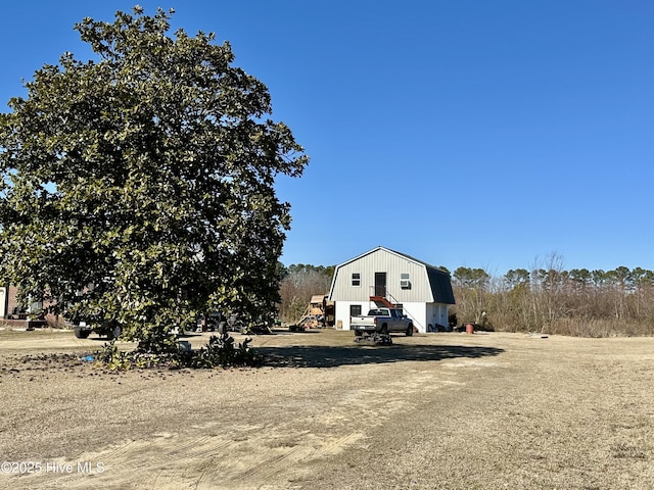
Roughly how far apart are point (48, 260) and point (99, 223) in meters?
1.65

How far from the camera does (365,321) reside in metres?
32.2

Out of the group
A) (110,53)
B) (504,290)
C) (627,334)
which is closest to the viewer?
(110,53)

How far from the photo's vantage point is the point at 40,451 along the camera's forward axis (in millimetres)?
6973

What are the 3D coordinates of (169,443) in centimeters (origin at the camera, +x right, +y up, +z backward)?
(-209, -264, -752)

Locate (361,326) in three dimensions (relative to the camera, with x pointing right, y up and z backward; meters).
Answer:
(1.93, -4.59, -32.06)

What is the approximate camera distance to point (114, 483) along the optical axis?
19.2 ft

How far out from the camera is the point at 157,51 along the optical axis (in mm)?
16234

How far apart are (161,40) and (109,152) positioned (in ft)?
12.6

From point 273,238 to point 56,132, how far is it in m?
6.77

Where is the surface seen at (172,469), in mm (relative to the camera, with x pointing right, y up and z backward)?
(-1745, -2528, -6395)

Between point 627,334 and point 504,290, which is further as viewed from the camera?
point 504,290

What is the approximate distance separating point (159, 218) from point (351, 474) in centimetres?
997

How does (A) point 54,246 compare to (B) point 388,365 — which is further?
(B) point 388,365

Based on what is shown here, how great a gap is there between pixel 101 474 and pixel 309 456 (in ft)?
7.83

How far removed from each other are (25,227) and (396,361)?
12.1 metres

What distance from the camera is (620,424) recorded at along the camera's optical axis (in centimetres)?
941

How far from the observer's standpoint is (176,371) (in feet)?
50.5

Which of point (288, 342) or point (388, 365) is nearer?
point (388, 365)

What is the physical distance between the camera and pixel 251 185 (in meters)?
17.0

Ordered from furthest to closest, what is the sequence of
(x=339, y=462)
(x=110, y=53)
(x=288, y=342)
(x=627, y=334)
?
(x=627, y=334), (x=288, y=342), (x=110, y=53), (x=339, y=462)

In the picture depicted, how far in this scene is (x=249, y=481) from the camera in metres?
6.03

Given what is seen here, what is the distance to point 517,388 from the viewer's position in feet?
44.4
